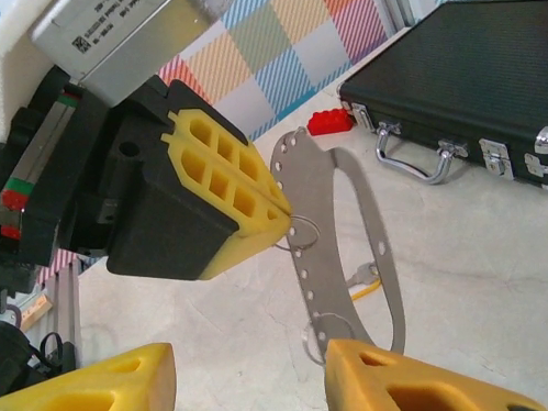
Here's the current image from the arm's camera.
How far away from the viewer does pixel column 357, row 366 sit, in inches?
3.0

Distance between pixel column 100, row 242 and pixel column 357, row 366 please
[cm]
10.7

